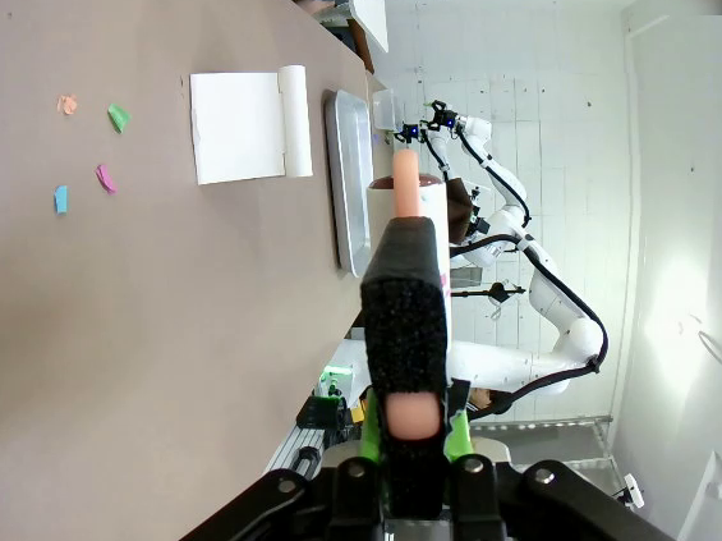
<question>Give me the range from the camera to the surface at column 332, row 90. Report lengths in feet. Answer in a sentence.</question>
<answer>From the viewpoint of this photo, the surface at column 332, row 90 is 2.8 feet away.</answer>
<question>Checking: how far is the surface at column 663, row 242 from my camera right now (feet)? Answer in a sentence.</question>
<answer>In this image, the depth of the surface at column 663, row 242 is roughly 9.8 feet.</answer>
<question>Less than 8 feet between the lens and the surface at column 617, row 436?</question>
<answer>No.</answer>
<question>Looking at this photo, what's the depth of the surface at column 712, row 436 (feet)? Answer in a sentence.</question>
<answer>In camera coordinates, the surface at column 712, row 436 has a depth of 7.2 feet.</answer>
